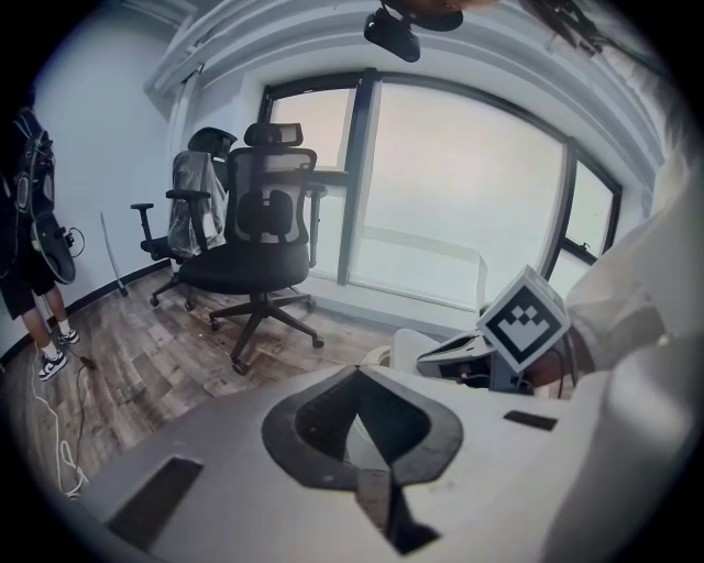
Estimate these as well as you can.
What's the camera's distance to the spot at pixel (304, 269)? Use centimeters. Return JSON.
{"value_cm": 64.1}
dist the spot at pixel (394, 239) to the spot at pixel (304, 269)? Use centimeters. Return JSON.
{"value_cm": 83.5}
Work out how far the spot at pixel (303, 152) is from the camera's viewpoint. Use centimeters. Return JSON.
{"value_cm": 81.0}
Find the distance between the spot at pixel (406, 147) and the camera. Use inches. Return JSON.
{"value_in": 38.0}
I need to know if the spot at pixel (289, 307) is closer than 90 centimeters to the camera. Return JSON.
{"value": false}
